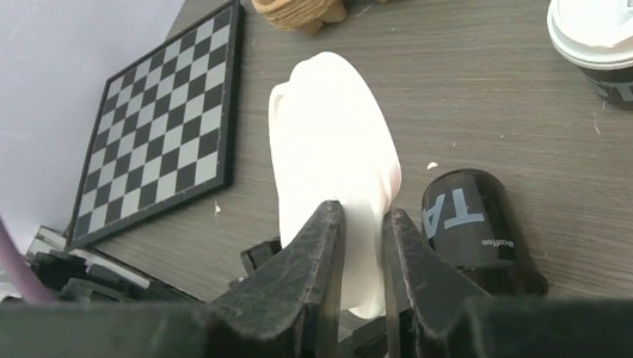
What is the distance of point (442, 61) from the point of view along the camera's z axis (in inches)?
19.72

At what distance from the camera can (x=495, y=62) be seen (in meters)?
0.462

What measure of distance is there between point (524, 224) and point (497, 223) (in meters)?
0.066

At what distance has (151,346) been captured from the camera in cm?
3.4

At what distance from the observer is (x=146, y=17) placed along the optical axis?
95.0 cm

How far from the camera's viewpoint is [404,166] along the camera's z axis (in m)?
0.482

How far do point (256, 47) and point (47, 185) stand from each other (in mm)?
429

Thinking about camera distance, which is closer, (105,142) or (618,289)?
(618,289)

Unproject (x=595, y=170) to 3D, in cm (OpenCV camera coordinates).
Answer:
(21.0, -0.6, 36.8)

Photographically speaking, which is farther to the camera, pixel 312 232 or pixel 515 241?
pixel 515 241

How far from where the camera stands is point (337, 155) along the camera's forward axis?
143 millimetres

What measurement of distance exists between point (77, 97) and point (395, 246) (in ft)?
2.932

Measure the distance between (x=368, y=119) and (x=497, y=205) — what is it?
0.240 m

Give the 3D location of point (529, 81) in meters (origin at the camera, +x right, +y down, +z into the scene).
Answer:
(0.187, -0.085, 0.431)

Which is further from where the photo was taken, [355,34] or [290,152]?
[355,34]

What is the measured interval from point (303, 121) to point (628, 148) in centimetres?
31.4

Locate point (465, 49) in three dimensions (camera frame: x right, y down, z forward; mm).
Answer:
(146, -127, 490)

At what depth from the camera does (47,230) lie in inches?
34.34

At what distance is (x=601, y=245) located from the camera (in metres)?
0.347

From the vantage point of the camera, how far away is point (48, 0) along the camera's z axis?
837 mm

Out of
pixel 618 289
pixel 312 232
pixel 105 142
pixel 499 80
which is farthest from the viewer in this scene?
pixel 105 142

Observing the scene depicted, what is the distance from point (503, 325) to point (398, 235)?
0.272ft

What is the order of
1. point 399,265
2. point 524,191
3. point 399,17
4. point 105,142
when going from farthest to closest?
1. point 105,142
2. point 399,17
3. point 524,191
4. point 399,265
